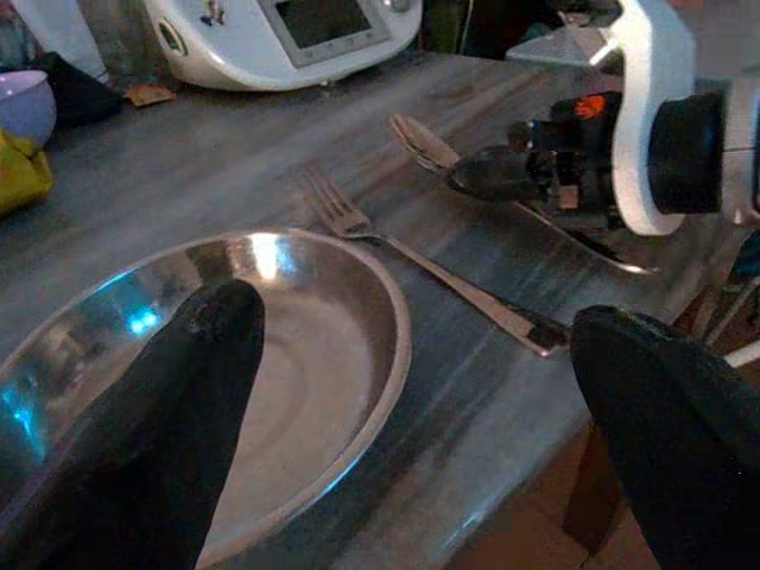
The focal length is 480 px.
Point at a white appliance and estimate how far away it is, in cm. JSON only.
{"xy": [222, 44], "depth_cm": 43.2}
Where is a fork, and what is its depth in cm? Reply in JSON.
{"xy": [531, 329], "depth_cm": 20.3}
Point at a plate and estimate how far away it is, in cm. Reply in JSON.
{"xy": [330, 377], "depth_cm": 19.5}
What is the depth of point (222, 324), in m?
0.081
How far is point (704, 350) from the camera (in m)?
0.072
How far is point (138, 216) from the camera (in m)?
0.330
